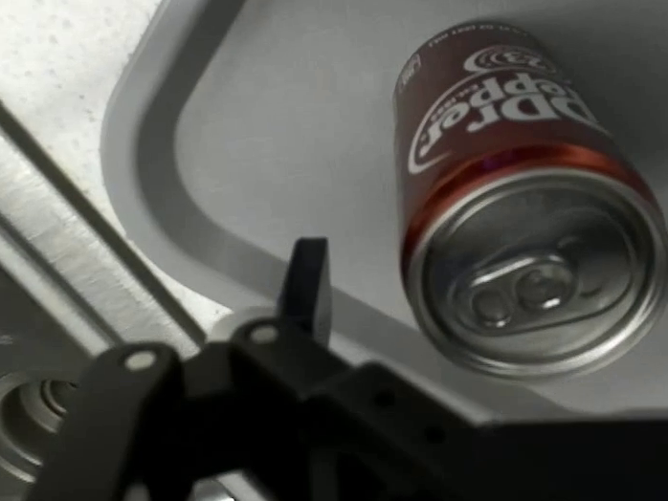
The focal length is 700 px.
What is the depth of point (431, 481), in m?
0.077
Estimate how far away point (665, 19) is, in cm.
22.3
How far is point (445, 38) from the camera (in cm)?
21.4
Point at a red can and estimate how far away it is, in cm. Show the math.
Pixel: (535, 237)
Edge pixels: (401, 204), (651, 192)
Span in the image = √((651 − 401)² + (204 − 192)²) = 250 px
Real span ≈ 5.1 cm
Depth = focal length × real span ÷ span in the image = 700 × 5.1 ÷ 250 = 14.3 cm
